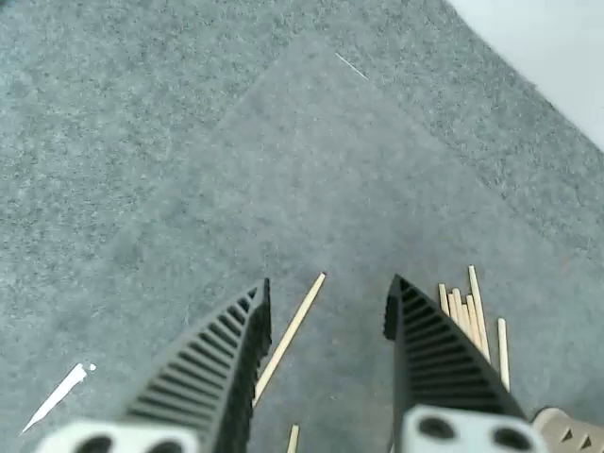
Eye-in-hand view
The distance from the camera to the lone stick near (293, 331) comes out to 313 millimetres.
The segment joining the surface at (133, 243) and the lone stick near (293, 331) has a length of 129 millimetres.
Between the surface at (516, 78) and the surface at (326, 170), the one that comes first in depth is the surface at (326, 170).
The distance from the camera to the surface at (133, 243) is 294 millimetres.
